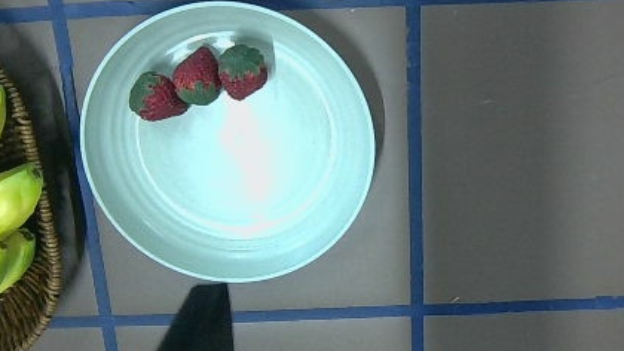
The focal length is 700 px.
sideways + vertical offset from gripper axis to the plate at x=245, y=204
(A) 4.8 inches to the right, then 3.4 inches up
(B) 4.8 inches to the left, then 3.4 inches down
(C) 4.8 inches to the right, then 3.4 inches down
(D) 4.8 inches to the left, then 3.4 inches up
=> B
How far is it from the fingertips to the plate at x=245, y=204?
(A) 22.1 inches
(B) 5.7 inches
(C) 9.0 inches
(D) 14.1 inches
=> D
